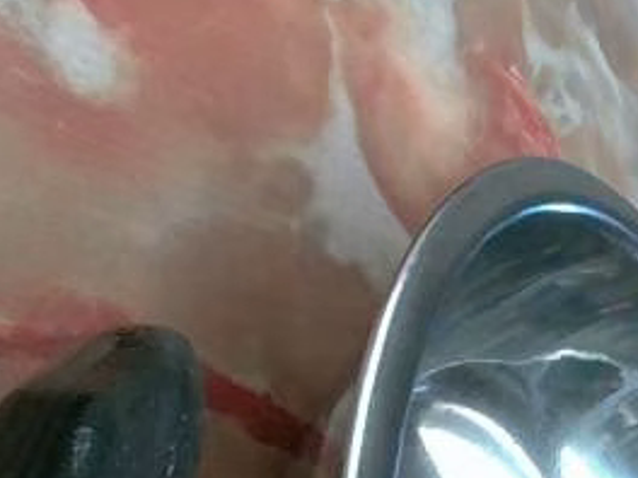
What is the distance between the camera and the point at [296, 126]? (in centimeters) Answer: 18.6 cm
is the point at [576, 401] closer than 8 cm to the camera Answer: no
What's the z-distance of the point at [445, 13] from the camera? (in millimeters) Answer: 254 mm
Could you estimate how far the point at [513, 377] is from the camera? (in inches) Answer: 7.4 in
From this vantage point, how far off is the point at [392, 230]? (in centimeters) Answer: 20.2 cm
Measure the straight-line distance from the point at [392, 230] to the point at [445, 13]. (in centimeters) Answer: 7.9 cm
